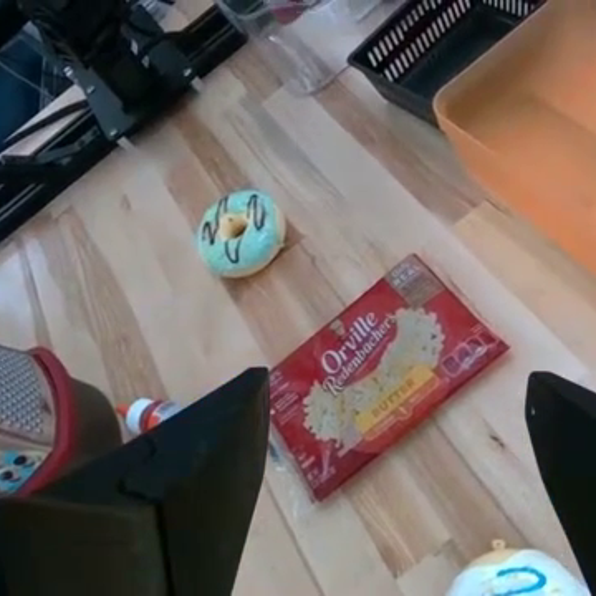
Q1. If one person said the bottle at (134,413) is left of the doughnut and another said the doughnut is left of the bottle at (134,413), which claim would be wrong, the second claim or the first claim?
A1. the second claim

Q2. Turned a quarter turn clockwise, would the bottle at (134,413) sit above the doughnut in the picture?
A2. yes

